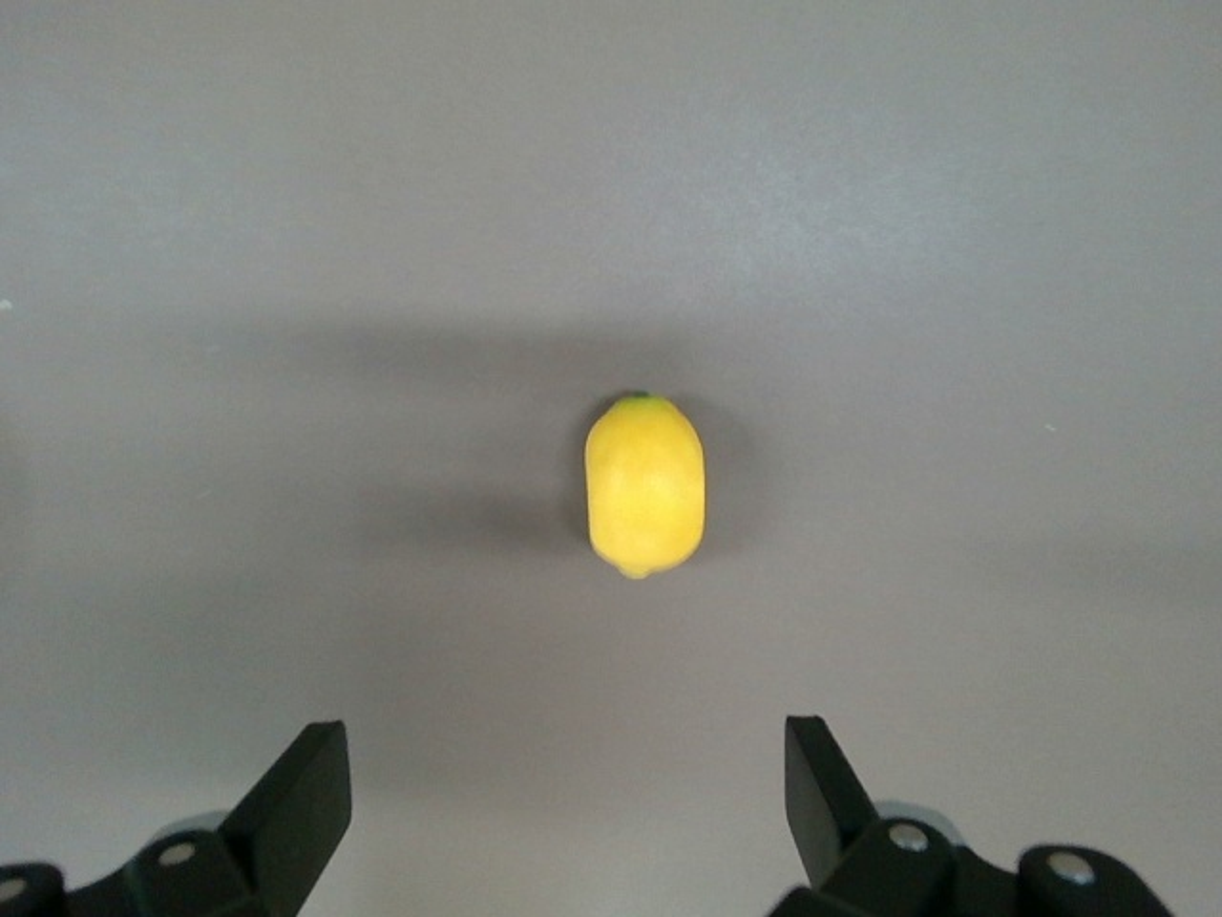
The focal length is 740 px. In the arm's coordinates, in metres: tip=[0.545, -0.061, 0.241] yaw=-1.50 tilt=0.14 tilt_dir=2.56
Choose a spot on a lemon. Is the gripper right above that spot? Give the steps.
Lemon: pixel (642, 447)
Going straight down, the gripper lands at: (622, 502)
Error right in the picture ≈ 0.009 m
Error up in the picture ≈ 0.024 m
Picture right, in the arm's axes = (cos(yaw), sin(yaw)) = (cos(-1.50), sin(-1.50)) = (0.071, -0.997)
Picture up, in the arm's axes = (-sin(yaw), cos(yaw)) = (0.997, 0.071)
Move = error right × picture right + error up × picture up = 0.009 × (0.071, -0.997) + 0.024 × (0.997, 0.071) = (0.025, -0.007) m
New position = tip + move = (0.545, -0.061) + (0.025, -0.007) = (0.570, -0.068) m
Distance to move = √(0.025² + (-0.007)²) = 0.026 m
Lined up (within 0.02 m)? 0.026 ≥ 0.02, so no
